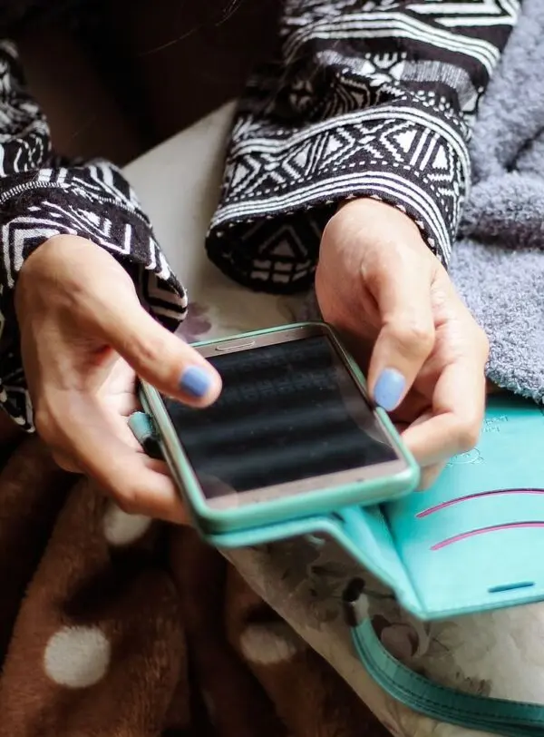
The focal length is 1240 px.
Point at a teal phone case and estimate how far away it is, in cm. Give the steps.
Location: (282, 507)
Opposite edges: (170, 469), (418, 477)
Apparent size = √((418 − 170)² + (477 − 469)²) = 248 px
Real size ≈ 8.2 cm
Distance = focal length × real size / apparent size = 1240 × 8.2 / 248 = 41.0 cm
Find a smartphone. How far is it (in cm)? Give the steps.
Location: (281, 434)
Opposite edges: (159, 434), (395, 434)
Apparent size = 395 − 159 = 236 px
Real size ≈ 8.5 cm
Distance = focal length × real size / apparent size = 1240 × 8.5 / 236 = 44.7 cm
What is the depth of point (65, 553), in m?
0.586
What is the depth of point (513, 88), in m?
0.606
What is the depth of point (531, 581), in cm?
44.1
